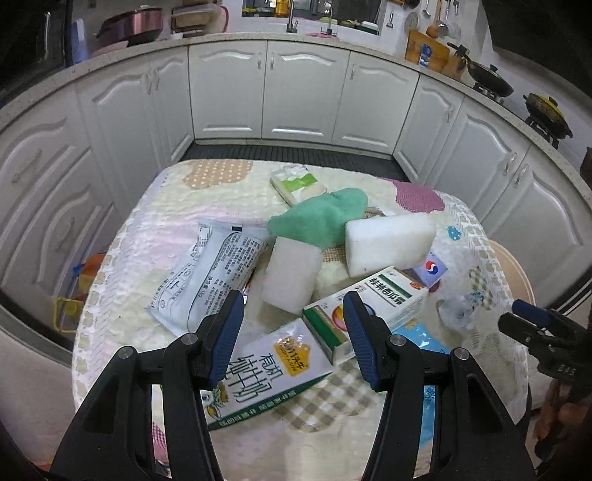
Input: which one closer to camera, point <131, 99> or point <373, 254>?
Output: point <373, 254>
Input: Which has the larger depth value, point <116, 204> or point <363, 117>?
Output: point <363, 117>
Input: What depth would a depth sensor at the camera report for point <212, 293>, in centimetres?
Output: 18.1 cm
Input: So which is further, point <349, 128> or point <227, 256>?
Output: point <349, 128>
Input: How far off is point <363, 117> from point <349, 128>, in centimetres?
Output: 11.7 cm
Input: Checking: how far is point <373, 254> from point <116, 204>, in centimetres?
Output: 80.4 cm
